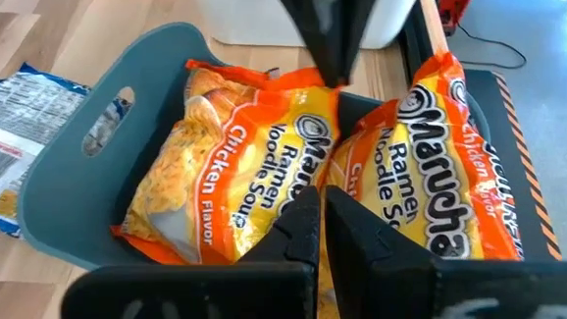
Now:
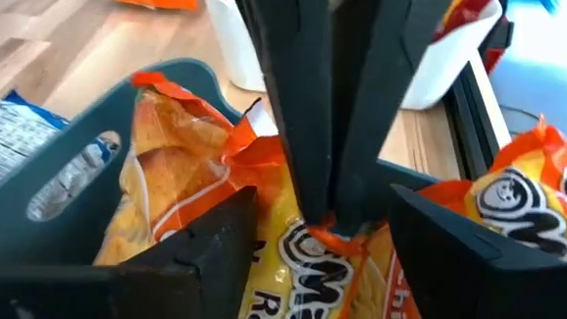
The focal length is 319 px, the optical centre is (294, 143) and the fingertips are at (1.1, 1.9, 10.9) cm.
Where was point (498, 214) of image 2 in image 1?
[406, 115]
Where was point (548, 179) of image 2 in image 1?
[440, 88]
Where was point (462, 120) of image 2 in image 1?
[411, 54]
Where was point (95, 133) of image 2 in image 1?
[117, 91]
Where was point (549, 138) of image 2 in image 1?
[445, 61]
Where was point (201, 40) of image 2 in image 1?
[180, 0]
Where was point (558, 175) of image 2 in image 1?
[447, 85]
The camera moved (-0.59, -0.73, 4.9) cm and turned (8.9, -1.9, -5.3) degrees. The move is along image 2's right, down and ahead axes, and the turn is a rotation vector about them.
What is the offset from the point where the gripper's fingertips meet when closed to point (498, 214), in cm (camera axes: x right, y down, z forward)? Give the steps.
Match in image 1: (406, 115)
Lens distortion: small
With the camera's turn undone = (406, 115) rotated by (-8.9, 1.9, 5.3) degrees = (418, 176)
Parallax in x = 418 - 498 = -80 px
Pixels from centre = 418 - 294 = 124 px
Depth = (focal length * move right - pixels from centre * move ahead) / parallax = (319 * (-0.59) - 124 * 4.9) / (-80) = (-188.21 - 607.6) / (-80) = -795.81 / (-80) = 9.9 cm
Right of the camera = (x - centre x) * depth / focal length = (498 - 294) * 9.9 / 319 = 6.3 cm
Down from the camera = (y - centre y) * depth / focal length = (214 - 143) * 9.9 / 319 = 2.2 cm
From the fingertips = (right, down, depth) - fingertips = (6.3, 2.2, 9.9) - (1.1, 1.9, 10.9) = (5.2, 0.3, -1.0) cm
Between the fingers? no
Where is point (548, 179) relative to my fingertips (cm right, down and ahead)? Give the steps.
Match in image 1: (440, 88)
Lens distortion: small
With the camera's turn undone = (440, 88) rotated by (-8.9, 1.9, 5.3) degrees = (453, 152)
Parallax in x = 453 - 548 = -95 px
Pixels from centre = 453 - 294 = 159 px
Depth = (focal length * move right - pixels from centre * move ahead) / parallax = (319 * (-0.59) - 159 * 4.9) / (-95) = (-188.21 - 779.1) / (-95) = -967.31 / (-95) = 10.2 cm
Right of the camera ~ 8.3 cm
Down from the camera ~ 1.2 cm
From the fingertips = (right, down, depth) - fingertips = (8.3, 1.2, 10.2) - (1.1, 1.9, 10.9) = (7.2, -0.7, -0.7) cm
Between the fingers? no
